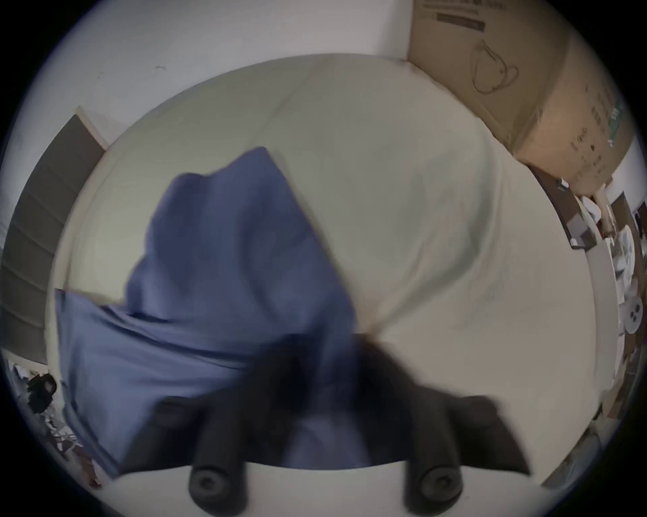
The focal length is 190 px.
The camera sees the point at (242,226) at a depth of 13.1 cm.
The estimated depth of the point at (428,107) from the camera is 20.5 cm.
Relative to the point at (232,238), the point at (396,135) is further back by 4.2 cm.
